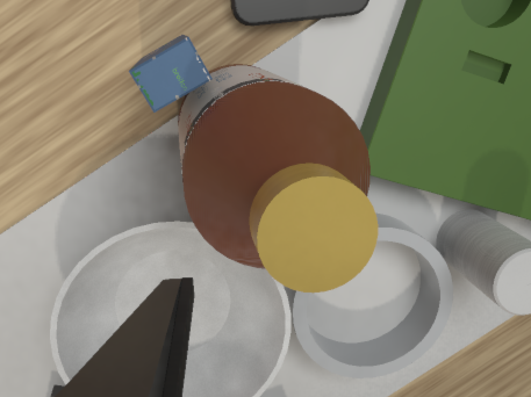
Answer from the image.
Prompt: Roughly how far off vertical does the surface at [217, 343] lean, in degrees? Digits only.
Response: 54

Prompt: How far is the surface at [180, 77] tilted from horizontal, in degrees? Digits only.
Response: 0

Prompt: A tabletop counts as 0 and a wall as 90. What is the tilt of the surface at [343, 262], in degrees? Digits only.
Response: 0

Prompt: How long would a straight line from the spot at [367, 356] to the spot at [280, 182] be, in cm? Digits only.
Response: 22.0

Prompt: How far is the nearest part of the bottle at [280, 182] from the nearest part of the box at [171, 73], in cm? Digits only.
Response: 0.6

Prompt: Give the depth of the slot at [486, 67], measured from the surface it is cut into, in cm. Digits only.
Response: 0.6

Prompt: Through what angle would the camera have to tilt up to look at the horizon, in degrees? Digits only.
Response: 70

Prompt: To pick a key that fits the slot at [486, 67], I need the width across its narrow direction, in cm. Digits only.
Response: 1.1

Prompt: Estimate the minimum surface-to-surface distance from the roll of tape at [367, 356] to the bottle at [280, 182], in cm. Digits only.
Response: 4.5

